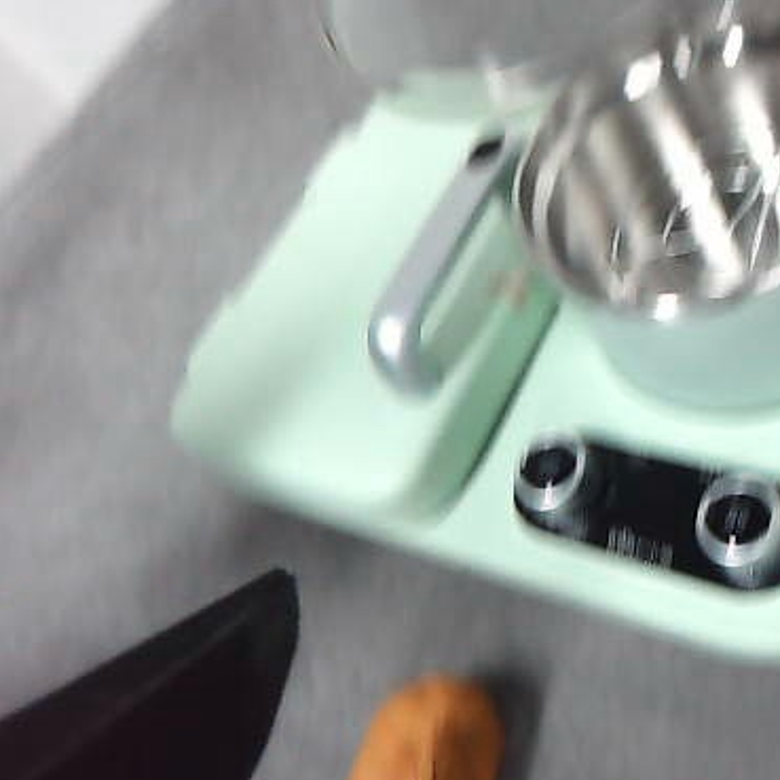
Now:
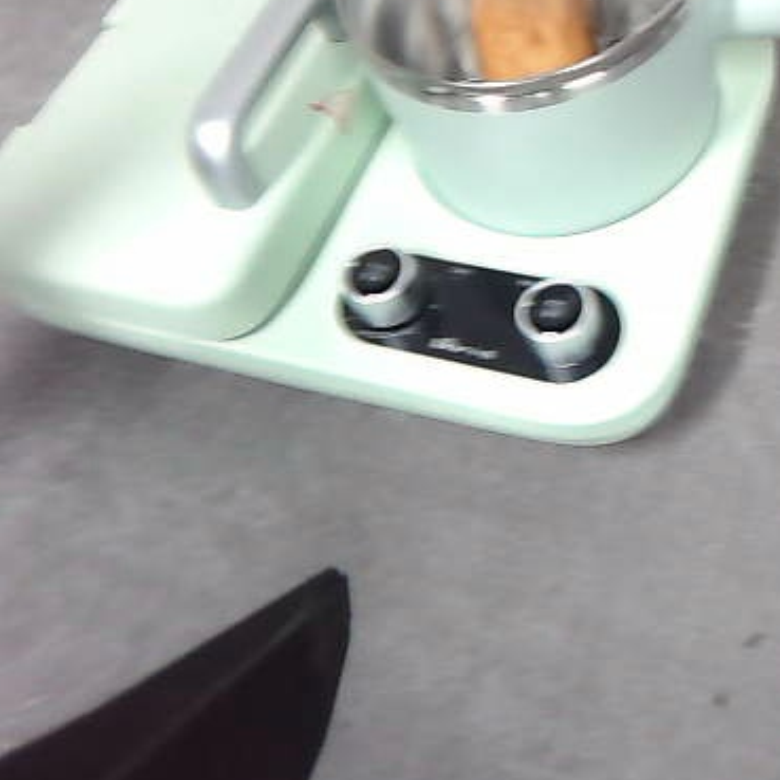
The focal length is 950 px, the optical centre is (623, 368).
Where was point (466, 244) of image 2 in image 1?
[645, 427]
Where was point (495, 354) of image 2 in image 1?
[678, 551]
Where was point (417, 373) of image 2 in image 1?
[595, 576]
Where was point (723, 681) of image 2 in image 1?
out of view
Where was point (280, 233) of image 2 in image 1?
[460, 418]
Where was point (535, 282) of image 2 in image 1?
[720, 479]
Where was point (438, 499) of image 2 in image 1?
[620, 698]
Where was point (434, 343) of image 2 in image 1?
[612, 538]
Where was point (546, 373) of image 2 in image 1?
[731, 582]
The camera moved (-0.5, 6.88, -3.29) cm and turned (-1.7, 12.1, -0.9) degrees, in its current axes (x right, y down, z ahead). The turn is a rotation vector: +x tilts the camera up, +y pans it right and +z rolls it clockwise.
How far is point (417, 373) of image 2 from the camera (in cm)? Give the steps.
In image 1: (595, 576)
Lens distortion: small
Corrected for the turn = (595, 576) rotated by (1.7, -12.1, 0.9) degrees = (387, 550)
Disparity in y = 550 - 373 = 177 px
Pixels from centre = 550 - 368 = 182 px
Depth = (focal length * move down - pixels from centre * move ahead) / disparity = (950 * 6.88 - 182 * (-3.29)) / 177 = (6536 - (-598.78)) / 177 = 7134.78 / 177 = 40.3 cm
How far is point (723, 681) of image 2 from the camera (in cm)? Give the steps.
In image 1: out of view, so can't triangulate
Depth ~ 38.0 cm
